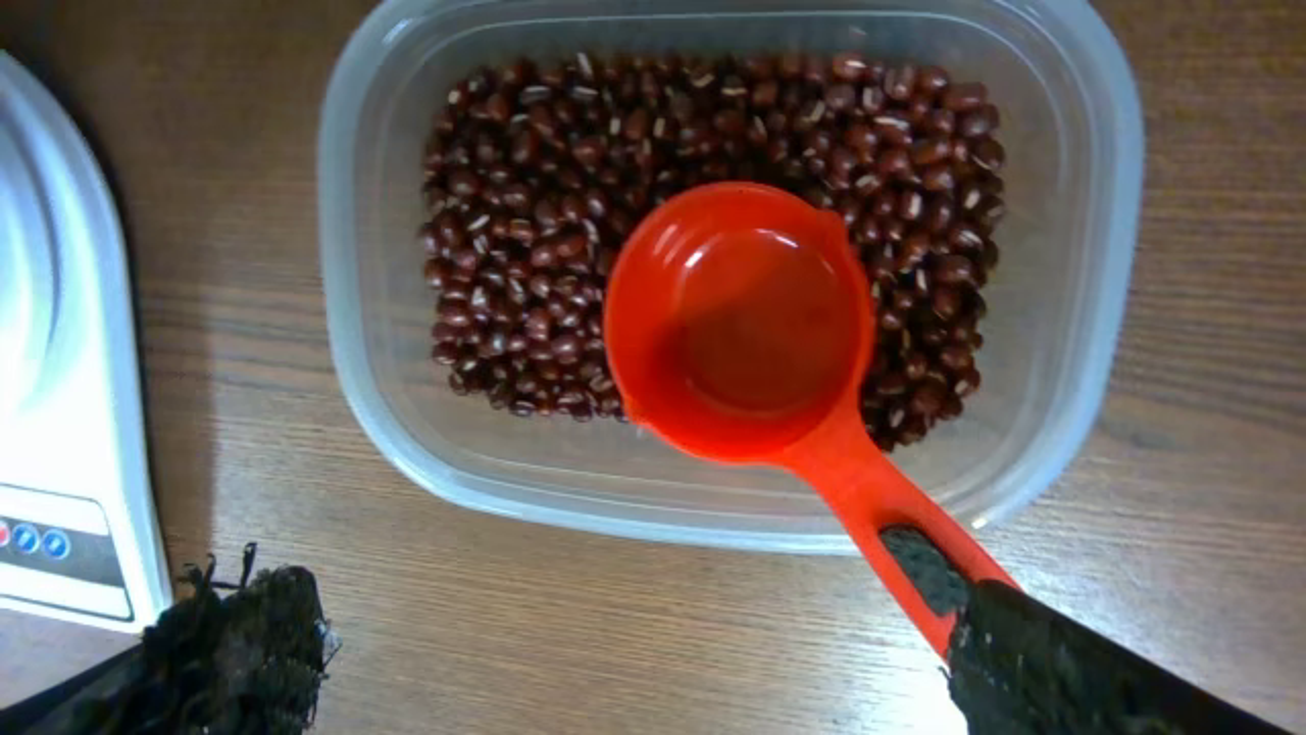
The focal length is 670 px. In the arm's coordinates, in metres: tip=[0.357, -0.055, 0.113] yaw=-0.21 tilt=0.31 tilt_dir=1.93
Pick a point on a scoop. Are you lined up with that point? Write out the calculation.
Scoop: at (737, 315)
Where the gripper would land: (688, 484)
Error right in the image ≈ 0.009 m
Error up in the image ≈ 0.036 m
Image right, in the arm's axes = (cos(yaw), sin(yaw)) = (cos(-0.21), sin(-0.21)) = (0.978, -0.208)
Image up, in the arm's axes = (-sin(yaw), cos(yaw)) = (0.208, 0.978)
Move = error right * image right + error up * image up = 0.009 * (0.978, -0.208) + 0.036 * (0.208, 0.978) = (0.016, 0.033) m
Goal = tip + move = (0.357, -0.055) + (0.016, 0.033) = (0.373, -0.022) m
Distance to move = sqrt(0.016^2 + 0.033^2) = 0.037 m
Lined up (within 0.02 m)? 0.037 >= 0.02, so no
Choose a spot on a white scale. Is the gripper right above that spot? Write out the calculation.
White scale: at (84, 568)
Where the gripper would land: (688, 484)
Error right in the image ≈ -0.240 m
Error up in the image ≈ -0.070 m
Image right, in the arm's axes = (cos(yaw), sin(yaw)) = (cos(-0.21), sin(-0.21)) = (0.978, -0.208)
Image up, in the arm's axes = (-sin(yaw), cos(yaw)) = (0.208, 0.978)
Move = error right * image right + error up * image up = -0.240 * (0.978, -0.208) + (-0.070) * (0.208, 0.978) = (-0.249, -0.019) m
Goal = tip + move = (0.357, -0.055) + (-0.249, -0.019) = (0.108, -0.074) m
Distance to move = sqrt((-0.249)^2 + (-0.019)^2) = 0.250 m
Lined up (within 0.02 m)? 0.250 >= 0.02, so no
